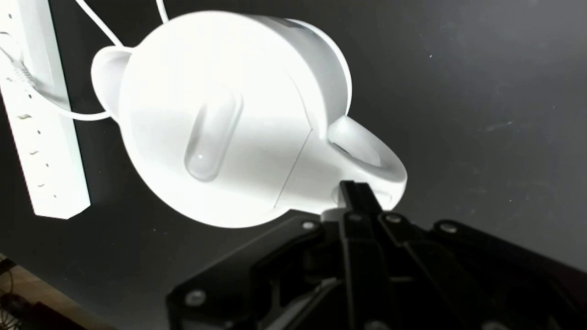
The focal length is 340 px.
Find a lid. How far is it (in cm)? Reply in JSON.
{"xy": [214, 126], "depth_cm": 18.0}
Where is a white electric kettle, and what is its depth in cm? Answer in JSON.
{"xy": [225, 95], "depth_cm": 17.4}
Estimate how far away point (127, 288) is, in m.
0.49
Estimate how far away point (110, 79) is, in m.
0.19
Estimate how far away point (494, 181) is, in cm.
34.1
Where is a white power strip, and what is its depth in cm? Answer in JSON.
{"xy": [43, 131], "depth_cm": 39.9}
